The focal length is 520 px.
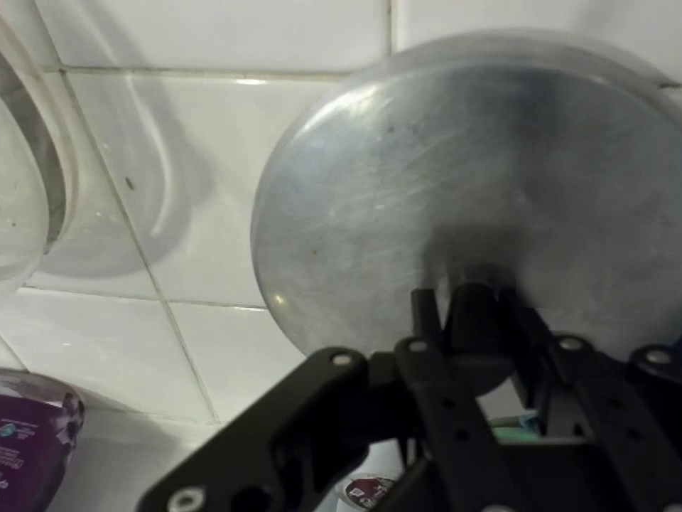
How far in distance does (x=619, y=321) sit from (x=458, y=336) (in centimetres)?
6.9

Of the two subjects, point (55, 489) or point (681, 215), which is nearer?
point (681, 215)

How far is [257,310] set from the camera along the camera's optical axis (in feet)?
0.811

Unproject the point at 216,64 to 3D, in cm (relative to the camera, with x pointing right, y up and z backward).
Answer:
(-3.9, 6.0, -16.8)

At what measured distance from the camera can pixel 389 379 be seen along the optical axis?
4.77 inches

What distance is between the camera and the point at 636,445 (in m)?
0.083

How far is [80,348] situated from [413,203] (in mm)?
226

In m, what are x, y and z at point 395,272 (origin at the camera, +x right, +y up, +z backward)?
(0.019, -0.006, -0.180)

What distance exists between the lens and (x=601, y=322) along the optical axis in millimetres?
177

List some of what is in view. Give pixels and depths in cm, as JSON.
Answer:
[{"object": "round silvery metal lid", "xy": [486, 178], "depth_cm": 15.4}]

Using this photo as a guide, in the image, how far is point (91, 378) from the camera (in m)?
0.319

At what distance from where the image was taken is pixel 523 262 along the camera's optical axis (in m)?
0.168

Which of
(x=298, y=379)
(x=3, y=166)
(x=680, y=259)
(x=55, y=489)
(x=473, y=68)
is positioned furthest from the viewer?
(x=55, y=489)

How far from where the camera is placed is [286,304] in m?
0.199

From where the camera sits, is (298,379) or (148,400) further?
(148,400)

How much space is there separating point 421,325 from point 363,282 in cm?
4.7

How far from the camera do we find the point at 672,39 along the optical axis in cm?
13.5

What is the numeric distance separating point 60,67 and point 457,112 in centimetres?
13.2
